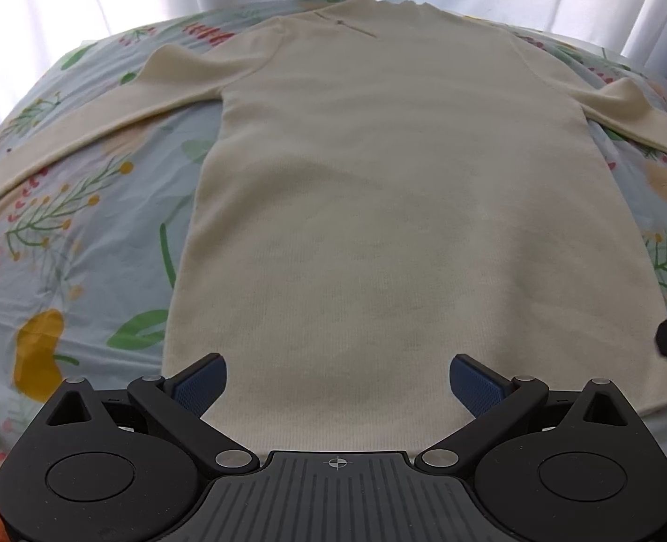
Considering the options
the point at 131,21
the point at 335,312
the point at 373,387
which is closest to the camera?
the point at 373,387

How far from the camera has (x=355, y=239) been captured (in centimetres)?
22.7

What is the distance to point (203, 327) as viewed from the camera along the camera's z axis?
7.92 inches

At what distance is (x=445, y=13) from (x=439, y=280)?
441 mm

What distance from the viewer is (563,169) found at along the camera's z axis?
25.7 centimetres

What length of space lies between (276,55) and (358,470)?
0.406 meters

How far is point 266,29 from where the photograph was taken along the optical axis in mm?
371

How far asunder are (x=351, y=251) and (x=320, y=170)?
72 millimetres

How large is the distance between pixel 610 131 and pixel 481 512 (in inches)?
17.73

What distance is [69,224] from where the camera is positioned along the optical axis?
0.246 metres

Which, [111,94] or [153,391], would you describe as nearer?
[153,391]

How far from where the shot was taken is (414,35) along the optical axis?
367mm

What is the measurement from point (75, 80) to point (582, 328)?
0.698 m

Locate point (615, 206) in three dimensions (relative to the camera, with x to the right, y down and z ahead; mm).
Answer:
(259, -60, 241)

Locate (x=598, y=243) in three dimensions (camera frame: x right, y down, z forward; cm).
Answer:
(21.3, -2.2, 22.4)

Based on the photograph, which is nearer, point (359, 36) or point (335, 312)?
point (335, 312)

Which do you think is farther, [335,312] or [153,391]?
[335,312]

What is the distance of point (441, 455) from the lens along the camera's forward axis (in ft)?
0.201

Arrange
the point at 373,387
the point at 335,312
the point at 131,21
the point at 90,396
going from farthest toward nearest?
the point at 131,21 → the point at 335,312 → the point at 373,387 → the point at 90,396

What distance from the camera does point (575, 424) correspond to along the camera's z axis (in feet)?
0.205

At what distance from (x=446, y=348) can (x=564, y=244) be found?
13.1 cm

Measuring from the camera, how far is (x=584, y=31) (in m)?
0.423

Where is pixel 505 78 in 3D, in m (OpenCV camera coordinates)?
(0.195, -0.220, 0.322)
